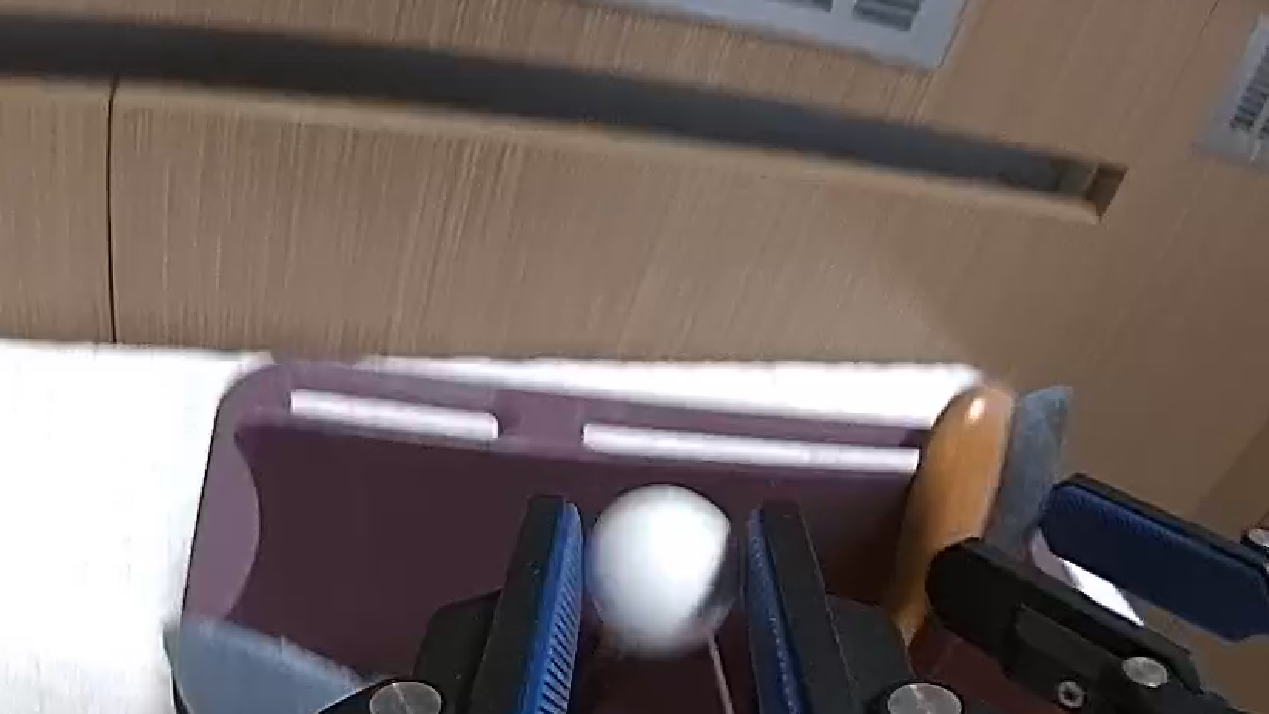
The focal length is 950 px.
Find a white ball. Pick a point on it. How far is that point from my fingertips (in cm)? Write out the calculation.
Where the fingertips would meet: pixel (653, 518), depth ≈ 13.1 cm
White ball: pixel (656, 554), depth ≈ 11.9 cm
Ahead = object depth − fingertip depth = 11.9 − 13.1 = -1.2 cm
Right of the fingertips ≈ 0.0 cm
Down from the fingertips ≈ 0.2 cm
Straight-line distance = √(ahead² + right² + down²) = √((-1.2)² + 0.0² + 0.2²) = 1.2 cm
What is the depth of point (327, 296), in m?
0.330
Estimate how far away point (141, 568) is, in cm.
23.7
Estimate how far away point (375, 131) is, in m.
0.300
